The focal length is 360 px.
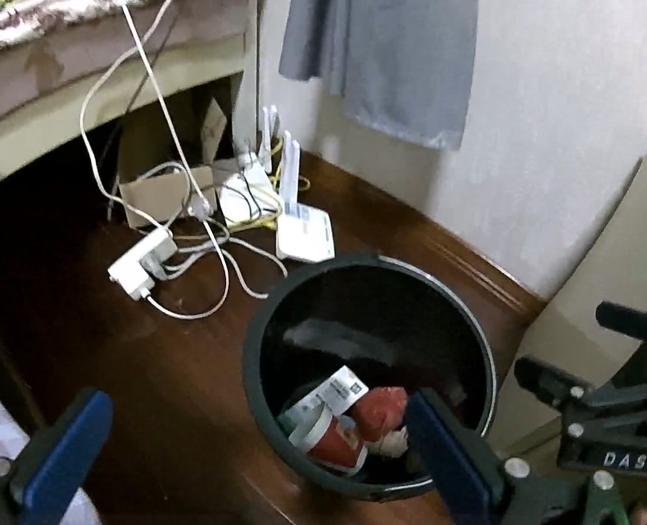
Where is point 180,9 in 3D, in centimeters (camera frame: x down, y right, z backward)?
(-45.0, -22.1, -48.1)

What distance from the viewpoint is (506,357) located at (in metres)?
0.592

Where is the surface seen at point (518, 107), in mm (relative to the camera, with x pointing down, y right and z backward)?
(-247, 322, -482)

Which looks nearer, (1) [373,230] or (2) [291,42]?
(2) [291,42]

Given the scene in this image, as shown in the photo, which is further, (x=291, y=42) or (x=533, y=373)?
(x=291, y=42)

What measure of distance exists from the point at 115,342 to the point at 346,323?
377mm

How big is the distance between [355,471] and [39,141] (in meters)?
0.651

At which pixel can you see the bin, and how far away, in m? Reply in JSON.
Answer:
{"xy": [258, 359], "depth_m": 0.289}

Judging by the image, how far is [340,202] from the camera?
801mm

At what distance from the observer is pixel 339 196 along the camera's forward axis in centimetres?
80.6

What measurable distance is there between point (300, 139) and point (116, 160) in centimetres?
43.7

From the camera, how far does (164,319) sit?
559mm

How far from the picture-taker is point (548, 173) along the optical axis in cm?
50.5

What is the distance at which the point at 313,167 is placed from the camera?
83.2cm

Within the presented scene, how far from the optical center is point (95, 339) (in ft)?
1.670

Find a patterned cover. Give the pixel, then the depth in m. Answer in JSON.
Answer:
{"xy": [39, 27], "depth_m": 0.300}

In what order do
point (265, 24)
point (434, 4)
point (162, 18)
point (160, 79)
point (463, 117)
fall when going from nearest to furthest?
1. point (434, 4)
2. point (463, 117)
3. point (162, 18)
4. point (160, 79)
5. point (265, 24)

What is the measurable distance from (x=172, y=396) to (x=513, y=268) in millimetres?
653

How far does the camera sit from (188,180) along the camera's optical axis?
669 millimetres
